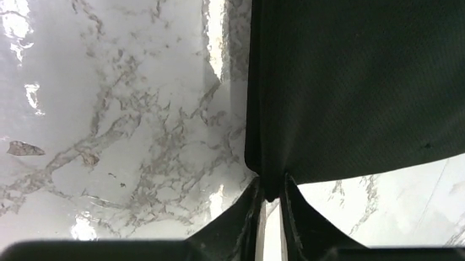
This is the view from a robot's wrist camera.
The gap between the jaw tips and the black cloth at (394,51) is about 3.2 inches.
